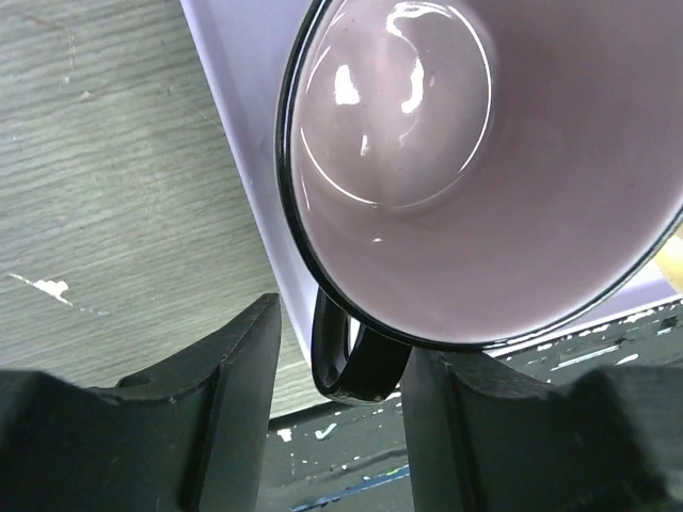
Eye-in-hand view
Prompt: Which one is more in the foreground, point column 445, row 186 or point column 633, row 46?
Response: point column 633, row 46

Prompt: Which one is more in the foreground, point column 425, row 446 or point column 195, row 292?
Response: point column 425, row 446

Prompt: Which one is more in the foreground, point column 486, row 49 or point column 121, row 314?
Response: point column 486, row 49

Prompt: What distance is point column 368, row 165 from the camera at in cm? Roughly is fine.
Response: 15

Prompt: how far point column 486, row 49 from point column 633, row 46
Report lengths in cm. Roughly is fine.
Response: 5

